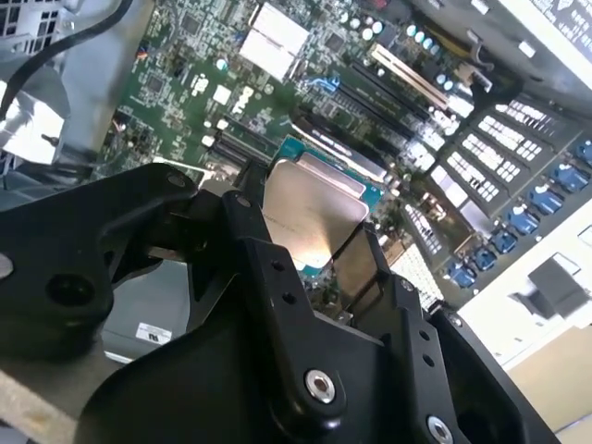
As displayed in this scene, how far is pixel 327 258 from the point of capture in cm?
15.5

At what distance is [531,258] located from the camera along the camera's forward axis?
0.248 metres

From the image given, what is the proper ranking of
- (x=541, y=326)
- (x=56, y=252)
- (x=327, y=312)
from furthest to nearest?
(x=541, y=326)
(x=327, y=312)
(x=56, y=252)

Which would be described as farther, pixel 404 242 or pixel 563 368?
pixel 563 368

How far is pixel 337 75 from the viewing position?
321mm

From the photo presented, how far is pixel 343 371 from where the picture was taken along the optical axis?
7.6 cm

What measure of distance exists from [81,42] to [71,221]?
0.295 meters

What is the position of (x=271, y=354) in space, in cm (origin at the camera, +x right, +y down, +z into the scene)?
(-0.4, 2.4, 6.6)

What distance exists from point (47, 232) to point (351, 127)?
30.9 centimetres

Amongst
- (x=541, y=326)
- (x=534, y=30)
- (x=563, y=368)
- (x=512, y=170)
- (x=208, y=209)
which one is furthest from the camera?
(x=563, y=368)

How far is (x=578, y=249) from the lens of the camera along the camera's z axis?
1.492 ft

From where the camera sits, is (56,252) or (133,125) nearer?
(56,252)

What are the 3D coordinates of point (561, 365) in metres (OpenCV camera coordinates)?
(1.500, 0.814, 2.037)

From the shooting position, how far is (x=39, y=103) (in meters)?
0.244

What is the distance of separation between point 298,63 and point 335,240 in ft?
0.712

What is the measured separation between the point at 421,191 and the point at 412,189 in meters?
0.014

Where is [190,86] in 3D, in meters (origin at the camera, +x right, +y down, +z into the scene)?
(-0.093, -0.119, 0.321)

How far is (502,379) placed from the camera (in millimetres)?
94

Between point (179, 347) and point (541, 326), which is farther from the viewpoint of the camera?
point (541, 326)

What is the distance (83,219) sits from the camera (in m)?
0.076

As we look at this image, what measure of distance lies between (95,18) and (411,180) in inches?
12.76

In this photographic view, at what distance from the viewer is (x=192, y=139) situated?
0.347m

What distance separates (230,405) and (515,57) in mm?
269
